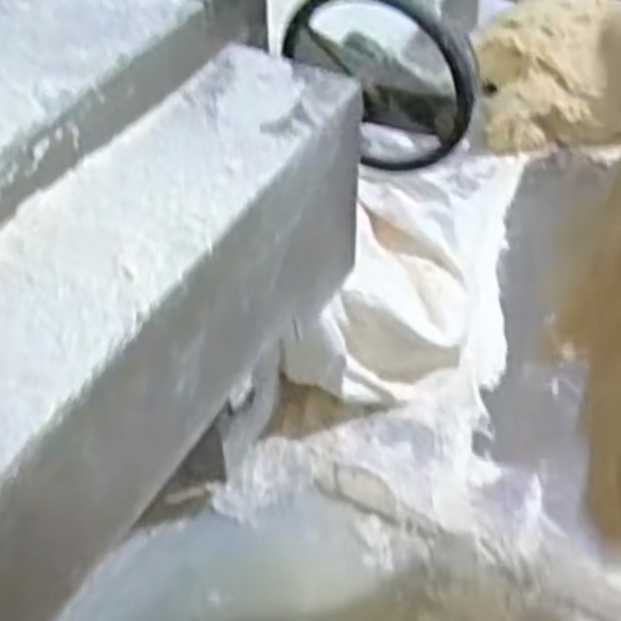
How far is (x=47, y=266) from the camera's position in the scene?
1.233 ft

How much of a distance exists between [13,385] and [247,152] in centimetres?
15.4

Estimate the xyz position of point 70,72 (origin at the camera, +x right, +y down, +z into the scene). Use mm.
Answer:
(-103, -103, 408)

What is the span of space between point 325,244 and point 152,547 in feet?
1.093

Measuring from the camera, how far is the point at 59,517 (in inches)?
13.97

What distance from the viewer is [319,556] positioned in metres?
0.730

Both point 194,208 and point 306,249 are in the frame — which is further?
point 306,249

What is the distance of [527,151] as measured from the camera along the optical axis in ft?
3.493

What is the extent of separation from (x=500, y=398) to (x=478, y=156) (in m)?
0.350

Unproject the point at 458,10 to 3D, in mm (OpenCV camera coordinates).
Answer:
(214, -435, 1336)

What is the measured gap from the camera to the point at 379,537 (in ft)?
2.413

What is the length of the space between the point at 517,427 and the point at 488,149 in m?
0.395

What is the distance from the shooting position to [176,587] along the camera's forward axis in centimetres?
71.2

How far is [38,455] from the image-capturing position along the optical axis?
0.326m

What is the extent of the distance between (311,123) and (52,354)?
17.2 centimetres

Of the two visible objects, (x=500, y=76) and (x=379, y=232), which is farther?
(x=500, y=76)

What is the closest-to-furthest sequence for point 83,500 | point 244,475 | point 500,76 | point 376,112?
point 83,500 → point 376,112 → point 244,475 → point 500,76

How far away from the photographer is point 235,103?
1.498 feet

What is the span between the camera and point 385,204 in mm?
914

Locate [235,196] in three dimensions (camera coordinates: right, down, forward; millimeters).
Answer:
(-32, -49, 407)

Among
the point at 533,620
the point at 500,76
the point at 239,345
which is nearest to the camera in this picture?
the point at 239,345

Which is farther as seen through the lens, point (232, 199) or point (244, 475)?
point (244, 475)

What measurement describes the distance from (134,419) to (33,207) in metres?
0.098
